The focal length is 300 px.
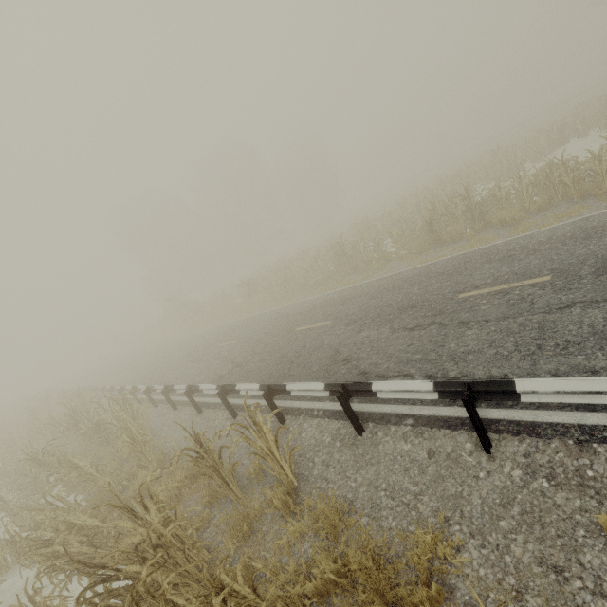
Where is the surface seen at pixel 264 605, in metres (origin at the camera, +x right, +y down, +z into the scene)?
(-0.37, 2.87, 2.89)

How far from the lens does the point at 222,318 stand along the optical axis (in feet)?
80.6

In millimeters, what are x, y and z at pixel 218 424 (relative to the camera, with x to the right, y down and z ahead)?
(-2312, 3293, 8266)

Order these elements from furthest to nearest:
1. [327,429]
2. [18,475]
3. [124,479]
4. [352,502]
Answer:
[18,475]
[124,479]
[327,429]
[352,502]

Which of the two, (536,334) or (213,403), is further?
(213,403)

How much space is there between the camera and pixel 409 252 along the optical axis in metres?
13.9

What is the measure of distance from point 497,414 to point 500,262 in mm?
5273

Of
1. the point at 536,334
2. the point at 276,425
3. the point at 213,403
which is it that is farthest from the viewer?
the point at 213,403

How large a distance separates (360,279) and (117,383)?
1788 centimetres

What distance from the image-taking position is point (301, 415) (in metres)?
6.57

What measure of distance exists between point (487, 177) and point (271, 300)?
54.4 ft

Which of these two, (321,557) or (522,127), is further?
(522,127)

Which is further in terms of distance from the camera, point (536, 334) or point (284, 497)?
point (536, 334)

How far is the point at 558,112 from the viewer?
110 feet

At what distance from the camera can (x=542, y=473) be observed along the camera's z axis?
334 cm

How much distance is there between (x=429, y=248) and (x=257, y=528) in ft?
38.8

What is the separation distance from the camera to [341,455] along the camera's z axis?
5.05m

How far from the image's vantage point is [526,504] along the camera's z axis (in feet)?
10.4
